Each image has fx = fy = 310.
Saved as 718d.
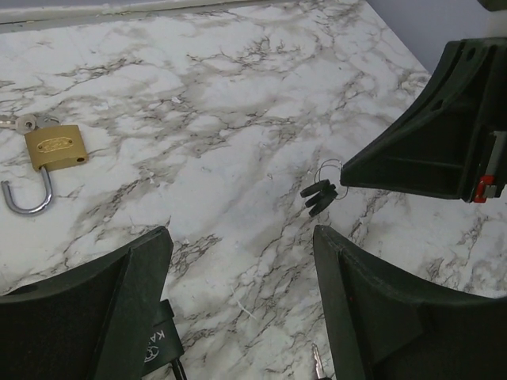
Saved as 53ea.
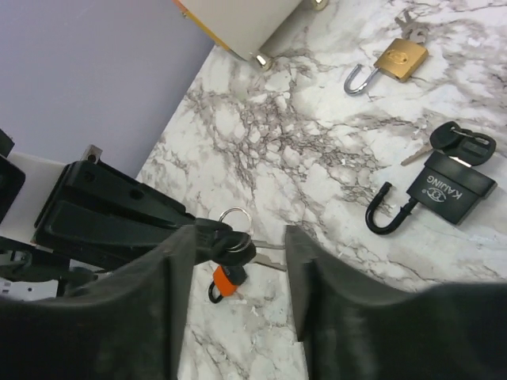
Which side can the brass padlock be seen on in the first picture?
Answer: left
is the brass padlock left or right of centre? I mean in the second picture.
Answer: right
